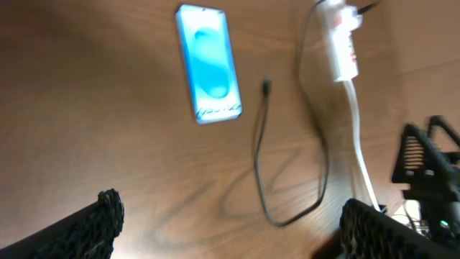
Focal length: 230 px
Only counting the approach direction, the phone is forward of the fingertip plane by 258 mm.
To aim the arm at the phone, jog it 30 mm to the left and 13 mm up.
